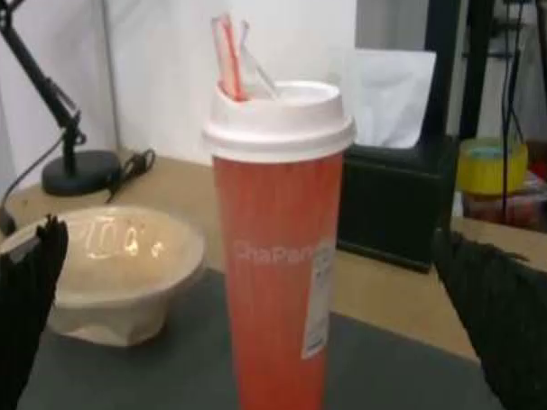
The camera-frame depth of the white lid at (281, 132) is 23.2 centimeters.
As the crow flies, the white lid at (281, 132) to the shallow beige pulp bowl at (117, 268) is 28.5 centimeters.
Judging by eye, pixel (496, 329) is 10.6 centimeters from the camera.
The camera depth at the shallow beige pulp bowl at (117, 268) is 44.8 centimeters.
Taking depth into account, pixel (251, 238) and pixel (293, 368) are 7.2 centimeters apart.
